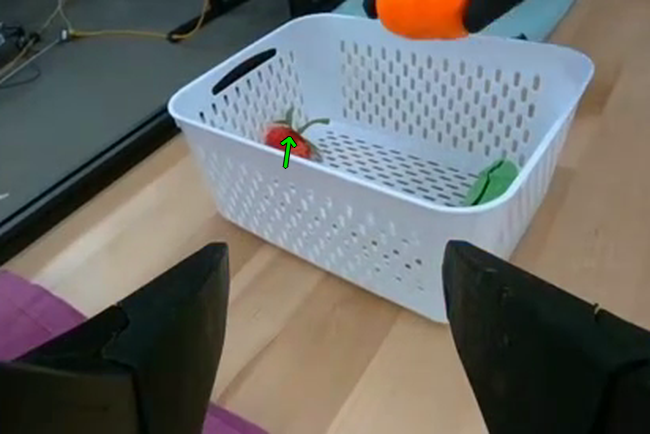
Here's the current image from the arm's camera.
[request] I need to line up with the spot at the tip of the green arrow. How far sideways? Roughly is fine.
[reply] 7mm to the left
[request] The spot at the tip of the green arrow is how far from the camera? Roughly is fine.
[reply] ~349mm
